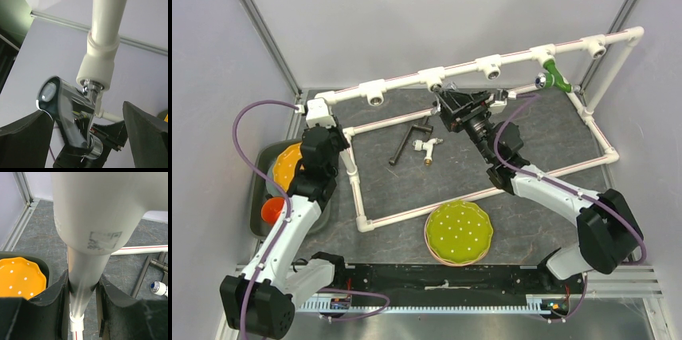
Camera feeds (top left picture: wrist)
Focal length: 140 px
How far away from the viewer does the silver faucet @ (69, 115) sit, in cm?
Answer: 10.8 cm
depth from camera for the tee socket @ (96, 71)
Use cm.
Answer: 14.1 cm
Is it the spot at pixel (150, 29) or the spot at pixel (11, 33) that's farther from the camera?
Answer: The spot at pixel (11, 33)
